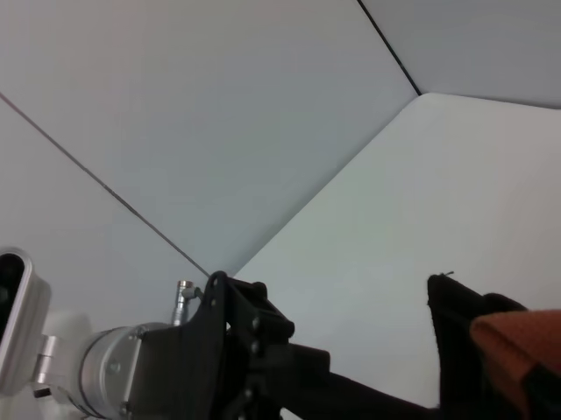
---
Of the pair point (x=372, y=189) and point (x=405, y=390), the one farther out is point (x=372, y=189).
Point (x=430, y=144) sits 683 millimetres from the camera.
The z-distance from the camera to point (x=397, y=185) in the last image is 668 millimetres.
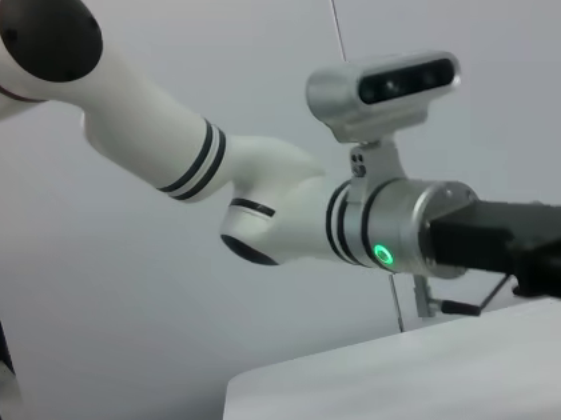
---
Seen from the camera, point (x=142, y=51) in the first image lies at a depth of 636 millimetres.
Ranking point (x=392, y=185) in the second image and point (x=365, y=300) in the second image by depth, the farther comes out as point (x=365, y=300) in the second image.
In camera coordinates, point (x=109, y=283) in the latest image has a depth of 840 millimetres.
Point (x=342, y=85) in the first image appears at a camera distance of 756 millimetres.
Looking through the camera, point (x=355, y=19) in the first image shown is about 734 millimetres away.
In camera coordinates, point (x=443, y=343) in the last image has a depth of 806 millimetres.
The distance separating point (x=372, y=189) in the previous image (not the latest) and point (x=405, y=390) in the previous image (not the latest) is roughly 304 millimetres.
